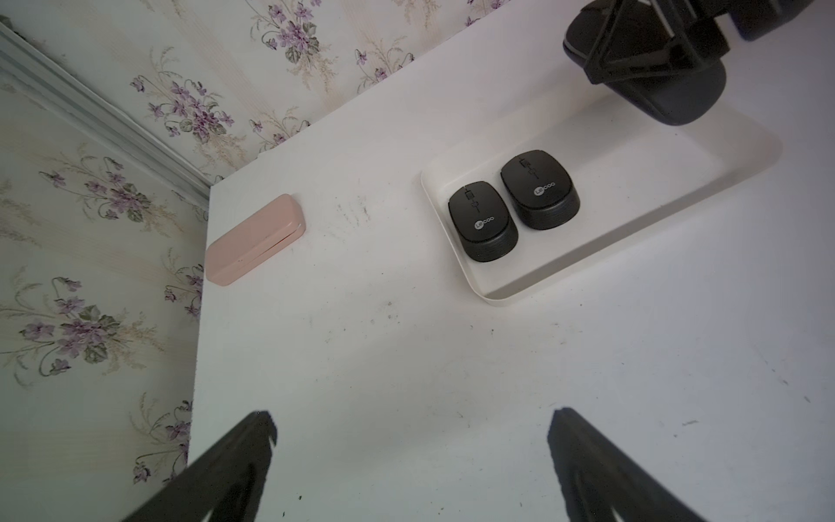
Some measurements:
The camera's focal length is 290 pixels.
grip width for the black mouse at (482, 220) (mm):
55
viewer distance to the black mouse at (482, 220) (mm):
307
